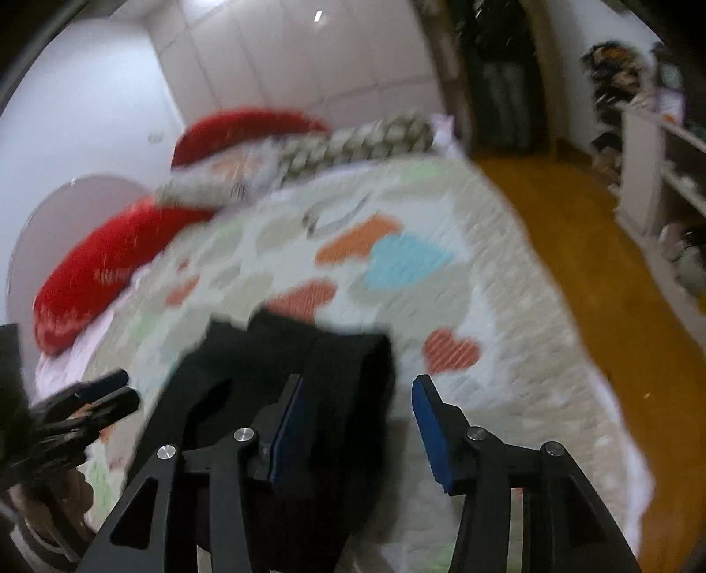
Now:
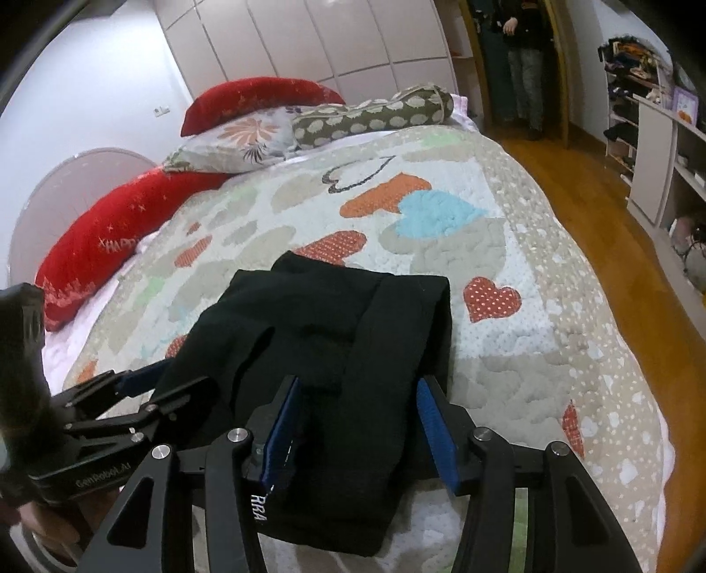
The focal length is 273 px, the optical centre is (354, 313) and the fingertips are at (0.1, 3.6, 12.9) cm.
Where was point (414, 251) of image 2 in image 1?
[380, 302]
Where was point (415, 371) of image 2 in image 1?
[349, 421]
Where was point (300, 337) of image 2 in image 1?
[257, 388]
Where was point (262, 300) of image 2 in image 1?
[224, 354]
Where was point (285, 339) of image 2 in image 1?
[243, 389]
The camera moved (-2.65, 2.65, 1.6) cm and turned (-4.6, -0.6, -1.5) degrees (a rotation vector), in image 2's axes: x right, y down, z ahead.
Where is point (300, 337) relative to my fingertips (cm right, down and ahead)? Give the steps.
Match in image 1: (257, 388)
Lens distortion: too large to triangulate
Depth by eye ≈ 16.6 cm
Right of the camera = (x − centre x) × depth ÷ focal length = (300 − 354) × 16.6 ÷ 273 = -3.3 cm
Down from the camera = (y − centre y) × depth ÷ focal length = (337 − 313) × 16.6 ÷ 273 = 1.5 cm
Offset = (right, down, depth) − fingertips = (-3.3, 1.5, 16.6) − (0.1, 3.6, 12.9) = (-3.4, -2.1, 3.7) cm
Between the fingers? no
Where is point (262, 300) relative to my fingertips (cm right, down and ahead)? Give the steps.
Match in image 1: (224, 354)
Lens distortion: too large to triangulate
Depth by eye ≈ 18.7 cm
Right of the camera ≈ -6.6 cm
Down from the camera ≈ -0.9 cm
Offset = (right, down, depth) − fingertips = (-6.6, -0.9, 18.7) − (0.1, 3.6, 12.9) = (-6.7, -4.5, 5.8) cm
Between the fingers? no
